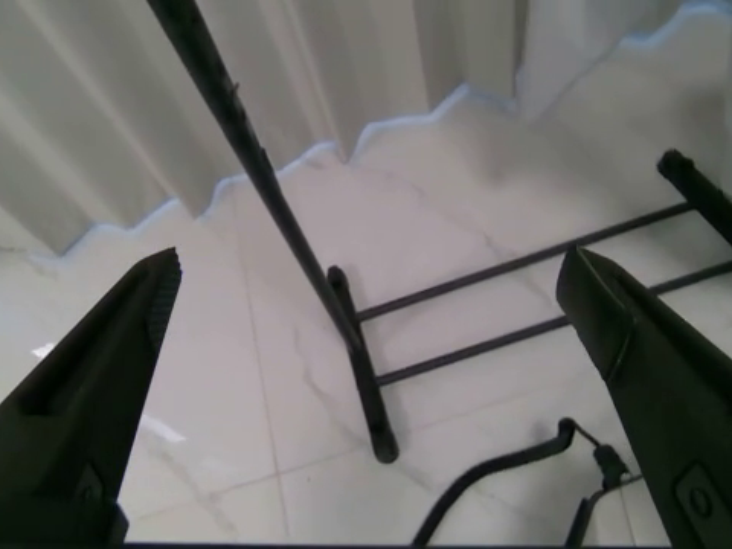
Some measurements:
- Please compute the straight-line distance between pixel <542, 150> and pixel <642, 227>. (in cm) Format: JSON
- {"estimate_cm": 27.9}
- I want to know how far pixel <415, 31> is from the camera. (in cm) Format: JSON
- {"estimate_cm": 107.8}
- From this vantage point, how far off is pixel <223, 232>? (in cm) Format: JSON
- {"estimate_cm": 118.5}
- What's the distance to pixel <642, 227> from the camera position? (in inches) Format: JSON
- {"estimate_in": 38.5}
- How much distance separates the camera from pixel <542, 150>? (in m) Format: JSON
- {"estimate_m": 1.134}
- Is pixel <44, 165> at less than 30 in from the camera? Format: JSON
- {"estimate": false}
